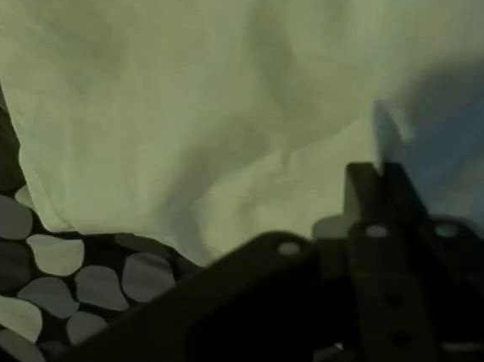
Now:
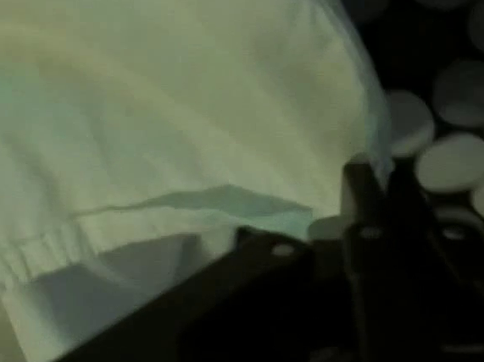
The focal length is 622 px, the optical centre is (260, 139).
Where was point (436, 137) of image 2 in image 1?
out of view
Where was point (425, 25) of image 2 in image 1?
out of view
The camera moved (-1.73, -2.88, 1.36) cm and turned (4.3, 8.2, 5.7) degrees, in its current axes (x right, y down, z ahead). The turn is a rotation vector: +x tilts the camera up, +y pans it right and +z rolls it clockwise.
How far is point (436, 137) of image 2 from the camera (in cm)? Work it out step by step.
In image 1: out of view, so can't triangulate
Depth by eye: about 24.9 cm
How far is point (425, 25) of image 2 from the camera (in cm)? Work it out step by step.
In image 1: out of view, so can't triangulate
Depth by eye: about 23.0 cm
